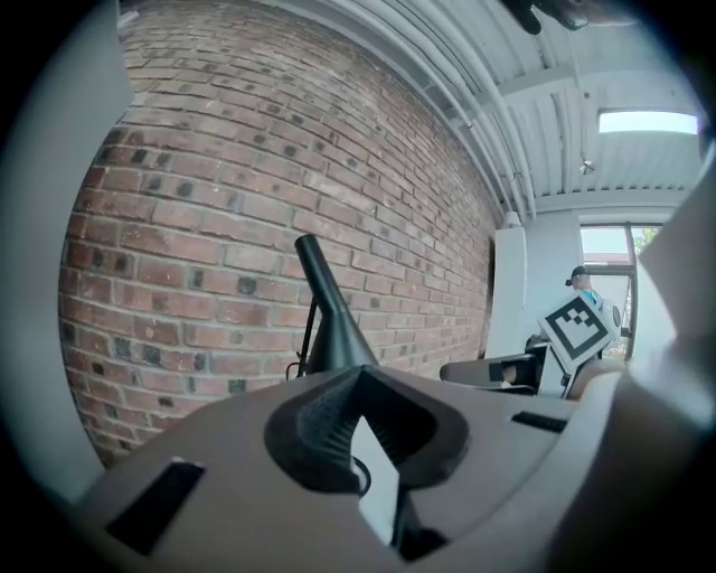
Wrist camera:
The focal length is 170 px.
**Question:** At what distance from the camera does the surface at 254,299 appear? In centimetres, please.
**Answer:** ~33.2 centimetres

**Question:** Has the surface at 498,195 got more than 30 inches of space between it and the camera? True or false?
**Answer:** true

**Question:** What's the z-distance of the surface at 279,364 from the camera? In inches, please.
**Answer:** ~14.3 inches

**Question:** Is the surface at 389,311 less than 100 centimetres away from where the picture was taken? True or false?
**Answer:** true

